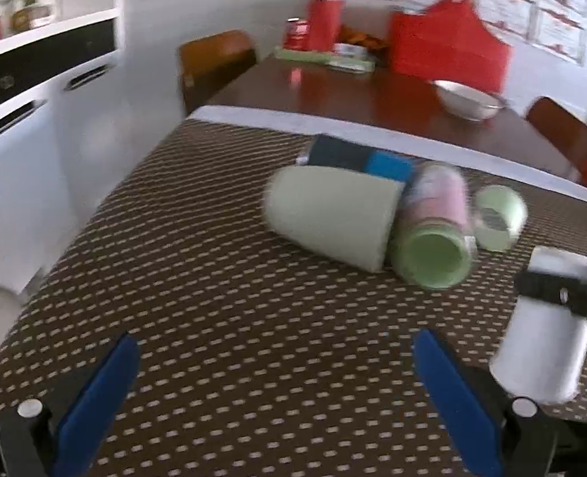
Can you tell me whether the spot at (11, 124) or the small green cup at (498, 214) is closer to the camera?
small green cup
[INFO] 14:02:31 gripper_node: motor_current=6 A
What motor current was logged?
The logged motor current was 6 A.
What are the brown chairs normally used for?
Sitting on
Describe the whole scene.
A brown cloth with light dots covers the near part of a table, and several cup-like objects in pale green, pink, blue and white lie or stand on it. Behind it is a bare brown tabletop with a bowl and some red items, with brown chairs around it. Blue gripper fingers show at the bottom corners, and white furniture stands on the left.
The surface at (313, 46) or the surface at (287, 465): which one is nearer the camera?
surface at (287, 465)
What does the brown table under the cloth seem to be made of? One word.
Wood
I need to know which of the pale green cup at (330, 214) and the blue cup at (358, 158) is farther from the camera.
blue cup
